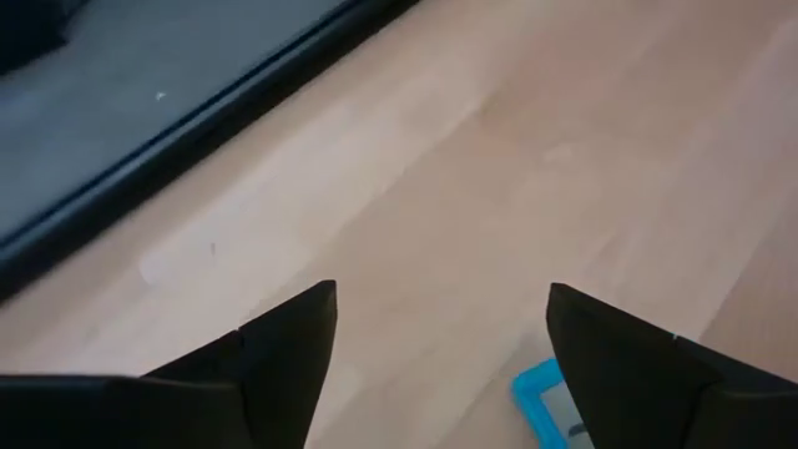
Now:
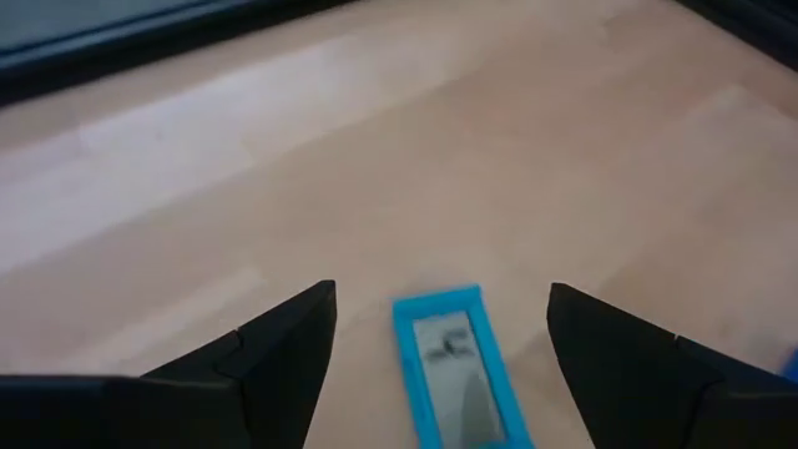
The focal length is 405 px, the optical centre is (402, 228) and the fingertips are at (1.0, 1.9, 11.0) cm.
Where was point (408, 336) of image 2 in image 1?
[539, 414]
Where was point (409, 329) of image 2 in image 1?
[539, 406]
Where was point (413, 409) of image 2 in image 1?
out of view
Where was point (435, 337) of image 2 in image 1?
[571, 410]
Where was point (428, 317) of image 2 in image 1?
[553, 387]
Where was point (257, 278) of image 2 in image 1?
[361, 381]
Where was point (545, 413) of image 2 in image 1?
out of view
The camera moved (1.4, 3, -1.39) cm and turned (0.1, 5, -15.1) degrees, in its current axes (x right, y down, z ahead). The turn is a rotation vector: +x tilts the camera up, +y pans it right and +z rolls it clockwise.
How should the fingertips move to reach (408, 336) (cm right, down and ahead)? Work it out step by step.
In image 1: (539, 414)
Lens distortion: small
With the camera's turn undone = (539, 414) rotated by (-0.1, -5, 15.1) degrees = (449, 435)
Parallax in y = 435 - 336 = 99 px
Pixels from centre = 435 - 228 = 207 px
Depth = (focal length × move down - pixels from centre × move ahead) / parallax = (405 × 3 - 207 × (-1.39)) / 99 = (1215 - (-287.73)) / 99 = 1502.73 / 99 = 15.2 cm
Right of the camera = (x - centre x) × depth / focal length = (408 - 402) × 15.2 / 405 = 0.2 cm
Down from the camera = (y - centre y) × depth / focal length = (336 - 228) × 15.2 / 405 = 4.1 cm
Offset = (right, down, depth) - fingertips = (0.2, 4.1, 15.2) - (1.0, 1.9, 11.0) = (-0.8, 2.2, 4.2) cm
Between the fingers? no
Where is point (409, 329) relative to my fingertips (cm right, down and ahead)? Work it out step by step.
In image 1: (539, 406)
Lens distortion: small
With the camera's turn undone = (539, 406) rotated by (-0.1, -5, 15.1) degrees = (452, 428)
Parallax in y = 428 - 329 = 99 px
Pixels from centre = 428 - 228 = 200 px
Depth = (focal length × move down - pixels from centre × move ahead) / parallax = (405 × 3 - 200 × (-1.39)) / 99 = (1215 - (-278)) / 99 = 1493 / 99 = 15.1 cm
Right of the camera = (x - centre x) × depth / focal length = (409 - 402) × 15.1 / 405 = 0.3 cm
Down from the camera = (y - centre y) × depth / focal length = (329 - 228) × 15.1 / 405 = 3.8 cm
Offset = (right, down, depth) - fingertips = (0.3, 3.8, 15.1) - (1.0, 1.9, 11.0) = (-0.7, 1.9, 4.1) cm
Between the fingers? no
